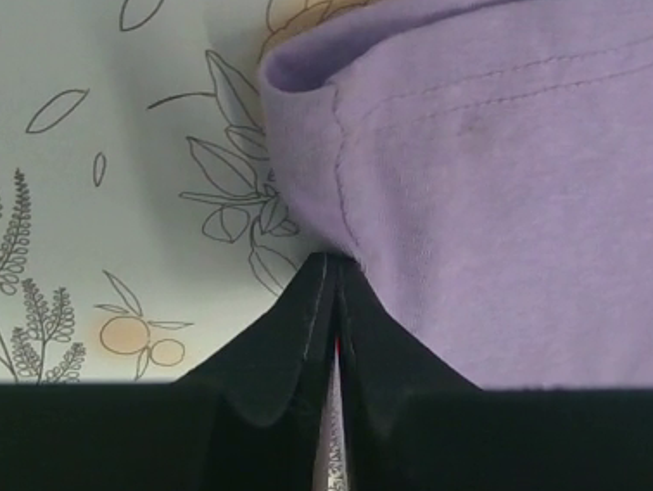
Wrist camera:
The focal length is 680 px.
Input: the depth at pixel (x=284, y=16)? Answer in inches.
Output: 4.5
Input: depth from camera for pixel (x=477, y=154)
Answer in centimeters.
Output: 13.9
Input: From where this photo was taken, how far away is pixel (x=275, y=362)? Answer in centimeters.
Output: 8.7
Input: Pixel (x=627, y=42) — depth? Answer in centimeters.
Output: 12.9
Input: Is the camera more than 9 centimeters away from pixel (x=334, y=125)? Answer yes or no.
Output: yes
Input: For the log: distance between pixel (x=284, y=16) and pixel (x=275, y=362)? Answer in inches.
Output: 2.4
